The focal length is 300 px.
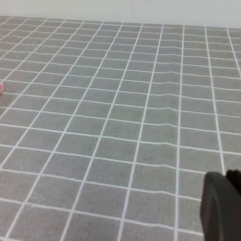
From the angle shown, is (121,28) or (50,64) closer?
(50,64)

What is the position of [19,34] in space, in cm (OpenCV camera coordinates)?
(-22.5, -19.2, 68.3)

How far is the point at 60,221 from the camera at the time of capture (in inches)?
10.65

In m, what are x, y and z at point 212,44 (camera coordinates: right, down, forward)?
(0.183, -0.151, 0.631)

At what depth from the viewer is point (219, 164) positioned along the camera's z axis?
1.113 ft

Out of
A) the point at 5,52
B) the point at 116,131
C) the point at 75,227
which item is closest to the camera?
the point at 75,227

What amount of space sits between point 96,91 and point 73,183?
19.5cm

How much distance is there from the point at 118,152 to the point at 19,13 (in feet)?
1.957

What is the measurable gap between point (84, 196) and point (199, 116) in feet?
0.666

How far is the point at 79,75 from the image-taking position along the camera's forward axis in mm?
513

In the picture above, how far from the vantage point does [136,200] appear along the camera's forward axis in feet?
0.959

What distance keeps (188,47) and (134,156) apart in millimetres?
352

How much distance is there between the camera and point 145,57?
1.908ft

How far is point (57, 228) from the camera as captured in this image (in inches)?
10.38

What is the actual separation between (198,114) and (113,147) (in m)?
0.135

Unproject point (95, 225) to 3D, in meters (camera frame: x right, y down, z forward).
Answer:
(-0.022, 0.093, 0.268)

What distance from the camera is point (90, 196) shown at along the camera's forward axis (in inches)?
11.57

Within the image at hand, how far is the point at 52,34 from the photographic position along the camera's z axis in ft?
2.242

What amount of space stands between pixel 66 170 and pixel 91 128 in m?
0.078

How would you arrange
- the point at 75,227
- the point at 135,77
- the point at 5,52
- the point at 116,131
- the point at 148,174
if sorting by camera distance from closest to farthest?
the point at 75,227 < the point at 148,174 < the point at 116,131 < the point at 135,77 < the point at 5,52

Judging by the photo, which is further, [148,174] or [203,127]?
[203,127]

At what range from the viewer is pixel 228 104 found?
443 millimetres

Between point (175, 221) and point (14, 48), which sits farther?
point (14, 48)
